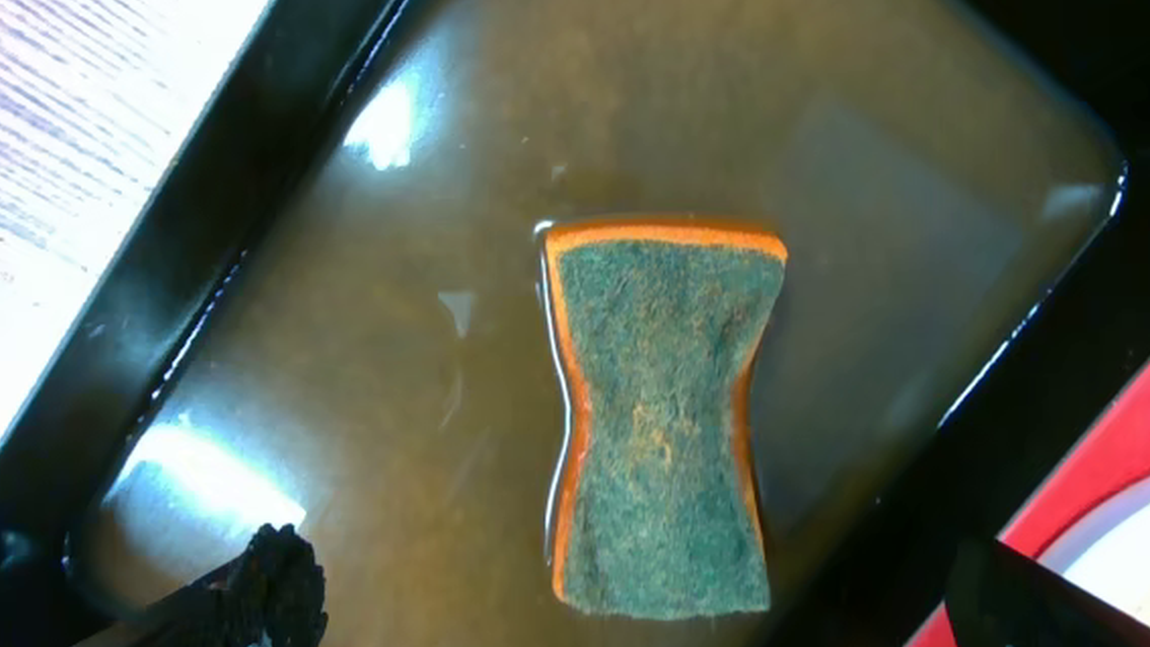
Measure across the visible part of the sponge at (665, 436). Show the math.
Actual span ≈ 9.3 cm
Edges: (665, 222), (665, 617)
Apparent span = 617 - 222 = 395 px
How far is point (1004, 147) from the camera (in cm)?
17.0
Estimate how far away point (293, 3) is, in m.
0.13
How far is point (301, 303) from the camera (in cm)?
16.5
